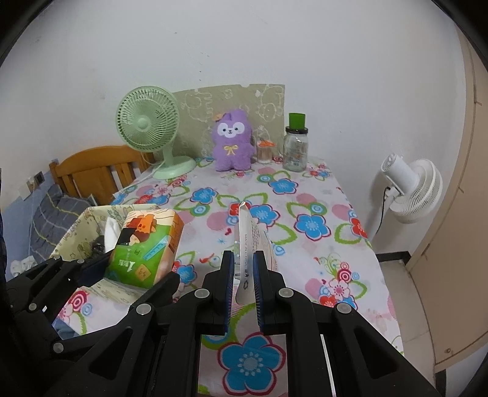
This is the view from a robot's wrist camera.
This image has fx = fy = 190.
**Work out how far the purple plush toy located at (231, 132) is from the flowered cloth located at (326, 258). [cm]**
That's roughly 47.1 centimeters.

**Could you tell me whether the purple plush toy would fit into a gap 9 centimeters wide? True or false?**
False

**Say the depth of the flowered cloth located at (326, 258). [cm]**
Roughly 30.7 centimeters.

